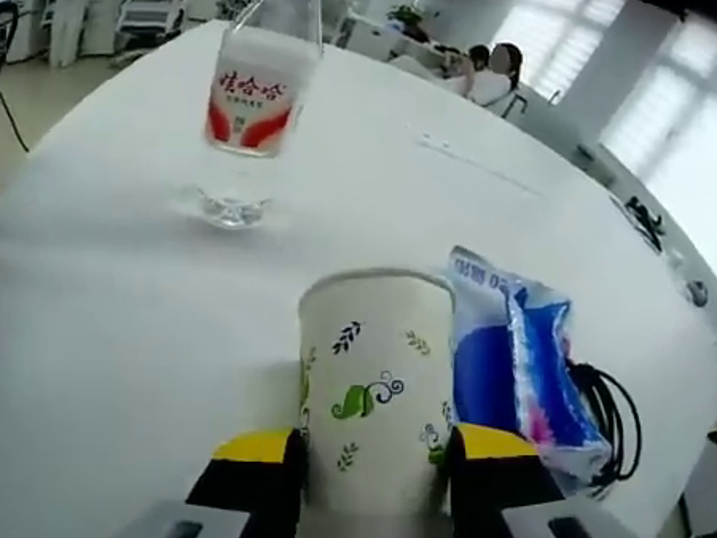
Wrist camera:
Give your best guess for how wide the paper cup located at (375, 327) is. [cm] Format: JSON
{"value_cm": 5.1}
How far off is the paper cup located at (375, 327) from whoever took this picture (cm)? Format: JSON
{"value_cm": 10.5}
